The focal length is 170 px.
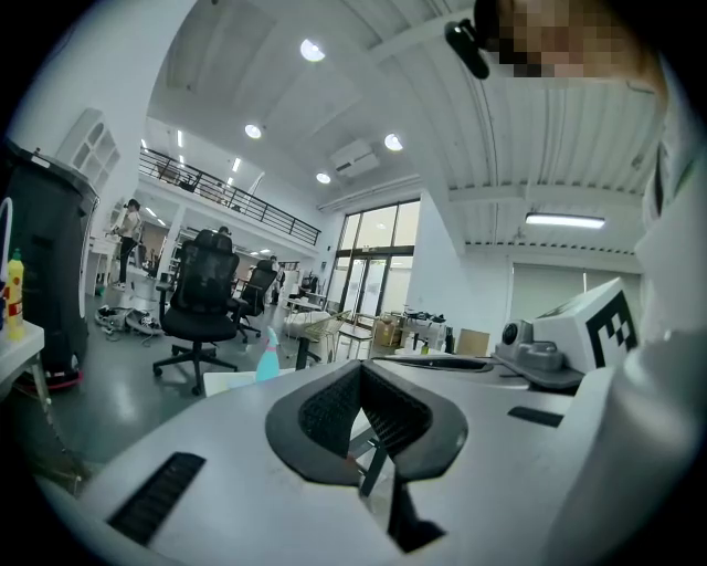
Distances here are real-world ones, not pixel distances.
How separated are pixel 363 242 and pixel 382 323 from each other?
305.4 centimetres

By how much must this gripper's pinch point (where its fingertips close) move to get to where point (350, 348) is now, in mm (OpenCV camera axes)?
(-83, 1032, 2458)

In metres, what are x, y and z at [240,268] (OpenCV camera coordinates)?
(-4.493, -0.523, 5.742)

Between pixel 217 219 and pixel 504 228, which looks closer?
pixel 504 228

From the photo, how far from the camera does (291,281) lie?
517.8cm

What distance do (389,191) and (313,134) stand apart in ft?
9.567

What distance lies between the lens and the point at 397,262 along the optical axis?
4637mm

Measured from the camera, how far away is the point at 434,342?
3.023 meters

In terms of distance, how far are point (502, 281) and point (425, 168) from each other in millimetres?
2767

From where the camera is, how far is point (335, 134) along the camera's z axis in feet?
12.749

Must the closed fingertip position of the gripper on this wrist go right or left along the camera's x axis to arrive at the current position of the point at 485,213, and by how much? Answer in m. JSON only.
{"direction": "right", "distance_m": 2.010}

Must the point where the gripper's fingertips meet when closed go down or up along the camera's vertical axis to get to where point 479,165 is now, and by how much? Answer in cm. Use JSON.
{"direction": "up", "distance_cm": 129.3}

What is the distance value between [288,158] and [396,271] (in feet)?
17.527

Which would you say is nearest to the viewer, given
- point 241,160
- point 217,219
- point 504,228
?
point 504,228

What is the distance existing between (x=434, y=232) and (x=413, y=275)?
47.15 inches

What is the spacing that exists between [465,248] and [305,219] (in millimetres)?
5706

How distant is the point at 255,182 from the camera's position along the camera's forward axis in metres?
5.311

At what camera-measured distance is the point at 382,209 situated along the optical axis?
5372 mm

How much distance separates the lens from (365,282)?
5204 mm

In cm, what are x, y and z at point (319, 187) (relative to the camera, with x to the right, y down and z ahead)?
(-141.3, -374.0, 602.6)

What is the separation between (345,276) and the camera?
18.498ft

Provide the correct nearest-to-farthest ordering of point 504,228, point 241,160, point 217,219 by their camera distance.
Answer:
point 504,228 < point 217,219 < point 241,160

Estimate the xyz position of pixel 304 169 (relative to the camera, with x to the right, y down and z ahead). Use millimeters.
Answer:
(-1844, -4044, 5222)

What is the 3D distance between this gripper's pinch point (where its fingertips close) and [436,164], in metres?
1.977

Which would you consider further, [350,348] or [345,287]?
[345,287]

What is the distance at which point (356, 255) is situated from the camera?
18.319ft

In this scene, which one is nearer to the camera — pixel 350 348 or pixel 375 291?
pixel 350 348
